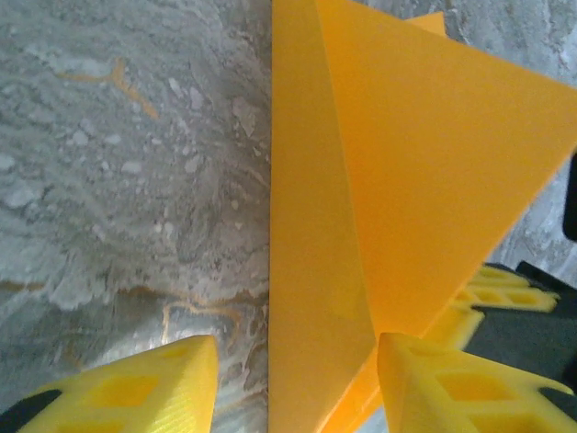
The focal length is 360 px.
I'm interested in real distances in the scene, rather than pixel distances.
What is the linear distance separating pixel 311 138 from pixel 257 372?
88 mm

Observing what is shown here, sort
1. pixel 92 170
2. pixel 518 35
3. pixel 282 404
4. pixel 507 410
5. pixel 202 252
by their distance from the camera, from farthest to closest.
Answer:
pixel 518 35 → pixel 282 404 → pixel 202 252 → pixel 92 170 → pixel 507 410

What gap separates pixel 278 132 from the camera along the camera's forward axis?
10.8 centimetres

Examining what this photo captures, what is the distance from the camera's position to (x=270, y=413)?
0.447 feet

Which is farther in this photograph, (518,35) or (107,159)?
(518,35)

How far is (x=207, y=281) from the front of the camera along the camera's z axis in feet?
0.358

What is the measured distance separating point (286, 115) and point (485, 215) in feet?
0.192

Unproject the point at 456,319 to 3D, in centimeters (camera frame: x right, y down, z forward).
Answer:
(5.5, 3.3, 11.6)

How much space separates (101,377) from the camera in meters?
0.068

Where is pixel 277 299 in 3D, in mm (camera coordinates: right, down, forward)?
(-3, 27, 120)

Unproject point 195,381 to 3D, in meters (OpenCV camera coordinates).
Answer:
(-0.019, 0.034, 0.074)

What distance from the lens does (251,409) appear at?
13.5 cm

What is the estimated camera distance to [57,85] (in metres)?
0.074

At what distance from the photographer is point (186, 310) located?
0.351 feet

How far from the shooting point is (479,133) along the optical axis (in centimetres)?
8.3

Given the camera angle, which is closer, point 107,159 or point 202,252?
point 107,159

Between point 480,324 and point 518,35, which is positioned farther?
point 518,35

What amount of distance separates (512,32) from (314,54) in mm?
164

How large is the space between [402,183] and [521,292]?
8.1 centimetres

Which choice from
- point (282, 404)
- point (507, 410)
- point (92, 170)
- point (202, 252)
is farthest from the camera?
point (282, 404)

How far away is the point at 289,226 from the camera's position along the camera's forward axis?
11.0 centimetres

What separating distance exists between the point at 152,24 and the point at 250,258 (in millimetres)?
70

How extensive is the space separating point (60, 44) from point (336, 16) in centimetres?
6.8
